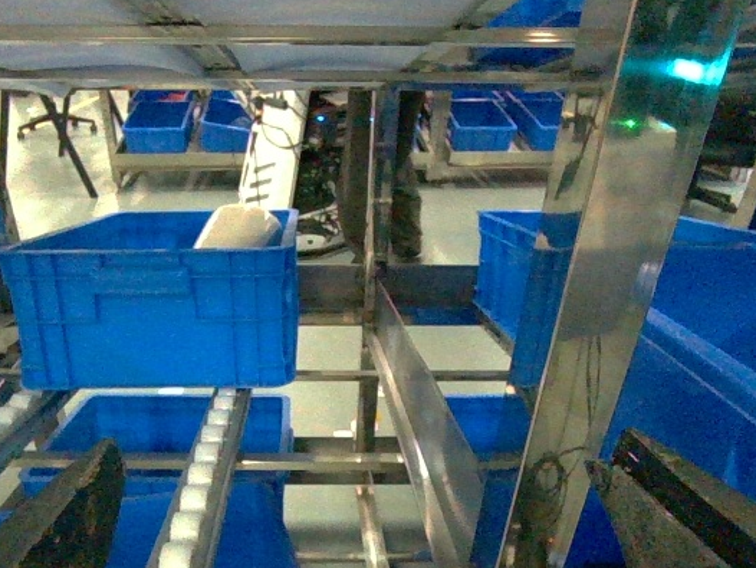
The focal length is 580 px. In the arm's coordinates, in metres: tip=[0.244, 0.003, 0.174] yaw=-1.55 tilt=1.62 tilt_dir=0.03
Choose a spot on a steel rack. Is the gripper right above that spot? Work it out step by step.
Steel rack: at (592, 258)
Going straight down, the gripper lands: below the image
Gap right in the image ≈ 0.099 m
Gap up in the image ≈ 0.138 m
Image right, in the arm's axes = (cos(yaw), sin(yaw)) = (cos(-1.55), sin(-1.55)) = (0.021, -1.000)
Image up, in the arm's axes = (-sin(yaw), cos(yaw)) = (1.000, 0.021)
Move = gap right × image right + gap up × image up = 0.099 × (0.021, -1.000) + 0.138 × (1.000, 0.021) = (0.140, -0.096) m
Target = tip + move = (0.244, 0.003) + (0.140, -0.096) = (0.384, -0.093) m
Distance to move = √(0.140² + (-0.096)²) = 0.170 m
Lined up (within 0.02 m)? 0.170 ≥ 0.02, so no
